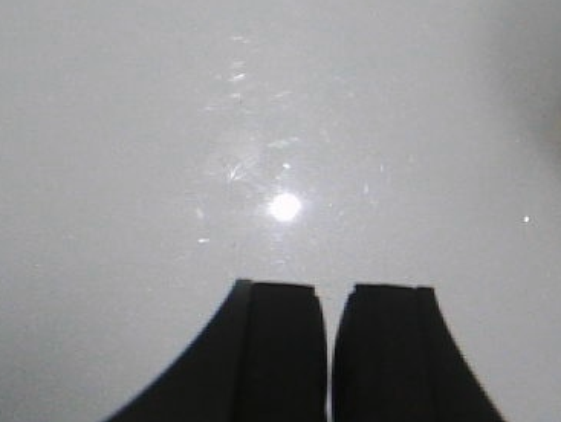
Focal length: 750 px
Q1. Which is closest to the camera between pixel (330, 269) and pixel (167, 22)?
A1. pixel (330, 269)

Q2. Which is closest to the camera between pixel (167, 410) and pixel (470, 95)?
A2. pixel (167, 410)

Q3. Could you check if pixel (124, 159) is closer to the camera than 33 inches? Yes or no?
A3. yes

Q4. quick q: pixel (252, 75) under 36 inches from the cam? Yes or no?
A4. yes

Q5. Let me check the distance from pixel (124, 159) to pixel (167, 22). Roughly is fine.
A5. 4 inches

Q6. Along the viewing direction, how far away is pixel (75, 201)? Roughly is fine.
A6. 16 inches

